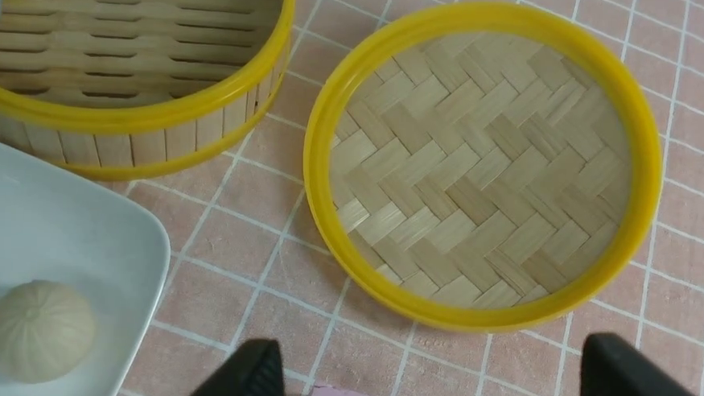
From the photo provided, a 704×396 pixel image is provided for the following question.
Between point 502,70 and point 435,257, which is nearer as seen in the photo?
point 435,257

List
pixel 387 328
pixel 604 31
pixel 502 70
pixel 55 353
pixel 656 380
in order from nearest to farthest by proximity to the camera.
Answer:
pixel 656 380
pixel 55 353
pixel 387 328
pixel 502 70
pixel 604 31

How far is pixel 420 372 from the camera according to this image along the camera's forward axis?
0.44 meters

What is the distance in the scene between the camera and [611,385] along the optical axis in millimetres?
99

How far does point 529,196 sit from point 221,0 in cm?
25.0

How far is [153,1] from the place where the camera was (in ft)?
1.64

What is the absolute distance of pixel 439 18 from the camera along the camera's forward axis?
511mm

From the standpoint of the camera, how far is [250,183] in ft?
1.57

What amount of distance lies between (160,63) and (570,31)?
0.27 metres

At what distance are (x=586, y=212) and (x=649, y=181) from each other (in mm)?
42

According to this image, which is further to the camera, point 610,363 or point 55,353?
point 55,353

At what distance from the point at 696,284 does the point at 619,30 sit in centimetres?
22.9

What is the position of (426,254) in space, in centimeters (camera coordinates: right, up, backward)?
(4.8, -3.6, -46.3)

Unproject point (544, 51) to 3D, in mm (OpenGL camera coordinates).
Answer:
(131, 100, -491)

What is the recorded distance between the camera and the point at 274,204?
0.47 metres

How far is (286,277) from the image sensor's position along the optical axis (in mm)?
450

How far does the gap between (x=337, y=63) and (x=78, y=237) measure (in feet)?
0.71

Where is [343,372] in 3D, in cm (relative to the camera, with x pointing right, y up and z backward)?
(-0.5, -10.2, -42.8)

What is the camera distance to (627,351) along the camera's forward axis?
0.344 ft

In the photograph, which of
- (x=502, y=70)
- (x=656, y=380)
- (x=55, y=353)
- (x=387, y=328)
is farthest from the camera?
(x=502, y=70)

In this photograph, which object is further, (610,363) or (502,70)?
(502,70)

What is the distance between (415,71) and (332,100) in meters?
0.06

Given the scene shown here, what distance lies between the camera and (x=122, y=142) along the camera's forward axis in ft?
1.40
